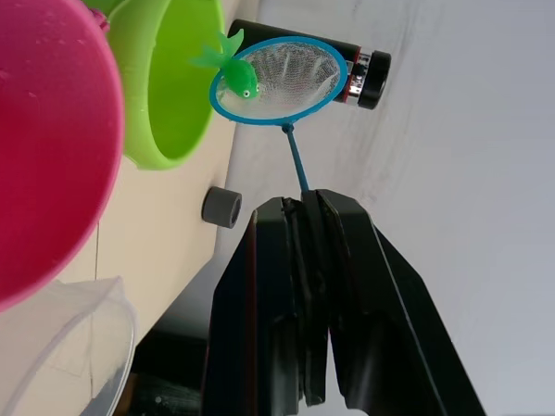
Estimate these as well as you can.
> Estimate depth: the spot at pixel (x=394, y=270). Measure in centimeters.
6.5 cm
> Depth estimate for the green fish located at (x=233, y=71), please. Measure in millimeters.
213 mm
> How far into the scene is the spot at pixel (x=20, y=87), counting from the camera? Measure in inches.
5.6 in
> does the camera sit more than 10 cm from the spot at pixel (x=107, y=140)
yes
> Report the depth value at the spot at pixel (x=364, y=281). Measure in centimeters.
6.2 cm
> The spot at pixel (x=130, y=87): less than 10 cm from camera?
no
